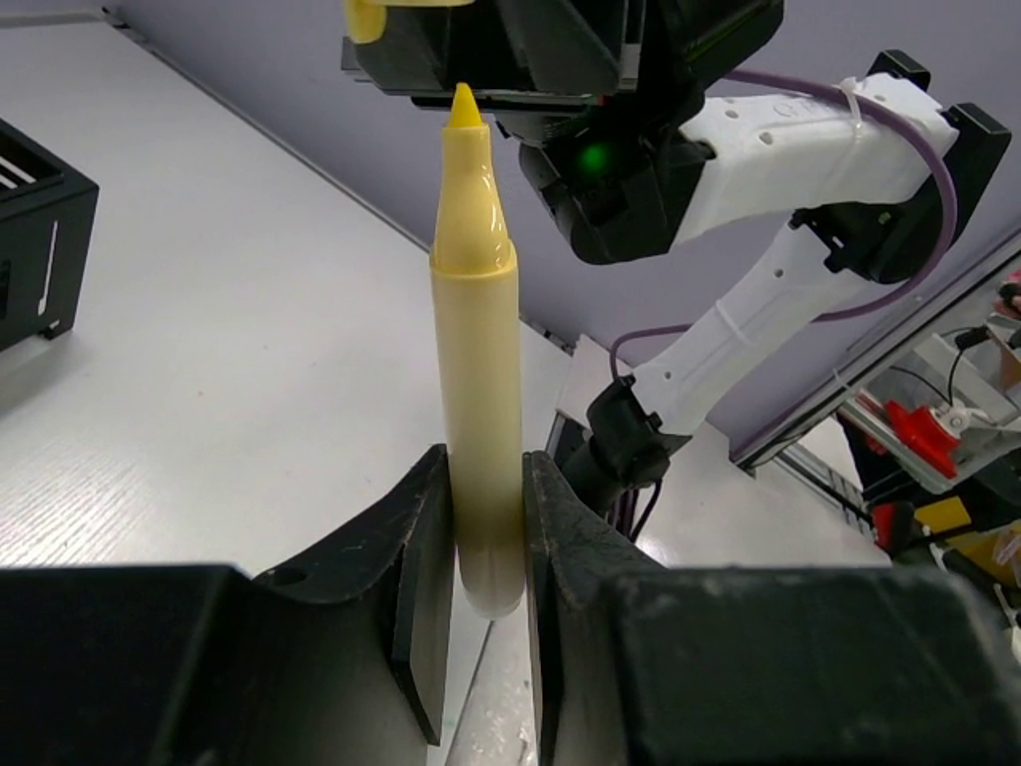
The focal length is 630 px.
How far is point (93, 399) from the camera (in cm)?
42.5
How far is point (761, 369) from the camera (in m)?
0.84
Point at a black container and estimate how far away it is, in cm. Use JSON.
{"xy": [32, 240], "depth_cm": 35.5}
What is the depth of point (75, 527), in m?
0.37
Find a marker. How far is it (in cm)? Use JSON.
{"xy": [476, 367], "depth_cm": 11.0}
